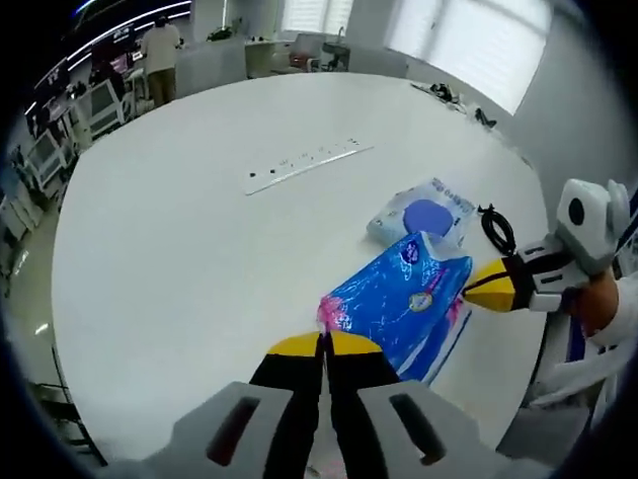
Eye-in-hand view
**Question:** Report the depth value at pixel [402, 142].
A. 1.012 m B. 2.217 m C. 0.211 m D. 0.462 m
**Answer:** D. 0.462 m

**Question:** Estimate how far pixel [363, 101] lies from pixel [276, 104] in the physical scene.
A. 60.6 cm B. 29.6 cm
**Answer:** B. 29.6 cm

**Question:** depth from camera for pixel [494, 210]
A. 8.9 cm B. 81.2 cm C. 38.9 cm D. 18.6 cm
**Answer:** C. 38.9 cm

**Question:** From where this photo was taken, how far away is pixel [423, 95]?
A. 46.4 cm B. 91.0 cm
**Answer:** B. 91.0 cm

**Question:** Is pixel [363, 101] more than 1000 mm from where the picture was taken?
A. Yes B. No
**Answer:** B. No

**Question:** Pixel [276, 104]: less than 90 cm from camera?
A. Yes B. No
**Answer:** A. Yes

